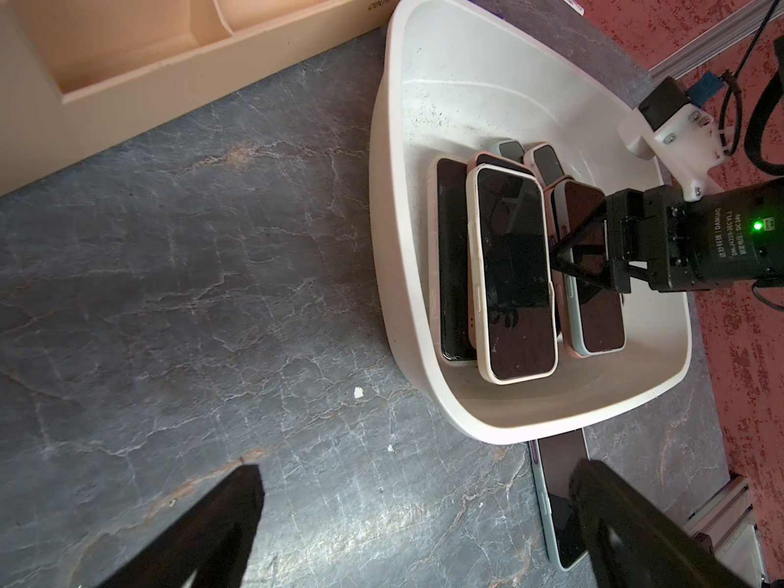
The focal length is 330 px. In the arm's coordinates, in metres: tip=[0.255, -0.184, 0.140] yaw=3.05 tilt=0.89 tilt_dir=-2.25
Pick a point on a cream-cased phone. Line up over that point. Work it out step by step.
Cream-cased phone: pixel (513, 275)
Going straight down, the gripper lands at: (301, 425)
Gap right in the image ≈ 0.134 m
Gap up in the image ≈ 0.095 m
Image right, in the arm's axes = (cos(yaw), sin(yaw)) = (cos(3.05), sin(3.05)) = (-0.996, 0.091)
Image up, in the arm's axes = (-sin(yaw), cos(yaw)) = (-0.091, -0.996)
Move = gap right × image right + gap up × image up = 0.134 × (-0.996, 0.091) + 0.095 × (-0.091, -0.996) = (-0.142, -0.082) m
Goal = tip + move = (0.255, -0.184) + (-0.142, -0.082) = (0.113, -0.266) m
Length of the move = √((-0.142)² + (-0.082)²) = 0.164 m
Lined up to begin with (within 0.02 m)? 0.164 ≥ 0.02, so no
